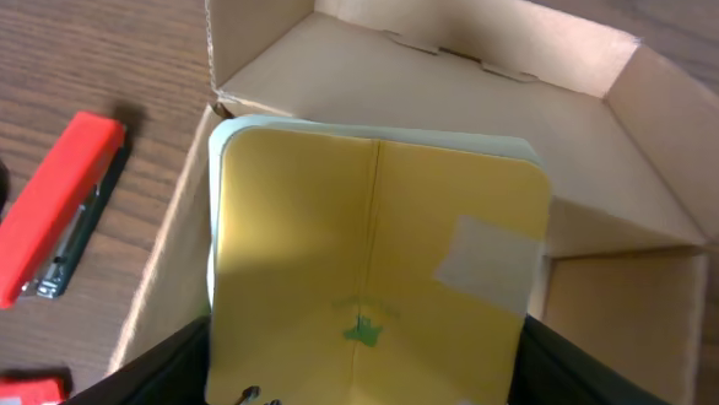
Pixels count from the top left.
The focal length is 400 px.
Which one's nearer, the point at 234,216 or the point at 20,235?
The point at 234,216
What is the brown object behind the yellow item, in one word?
Box
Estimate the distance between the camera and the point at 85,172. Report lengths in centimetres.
20.1 centimeters
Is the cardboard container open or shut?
Open at the top
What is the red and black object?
It looks like a stapler.
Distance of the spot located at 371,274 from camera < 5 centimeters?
No
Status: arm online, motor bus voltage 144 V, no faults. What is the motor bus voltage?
The motor bus voltage is 144 V.
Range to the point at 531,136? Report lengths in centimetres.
18.1 centimeters
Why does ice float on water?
Ice floats because it is less dense than liquid water.
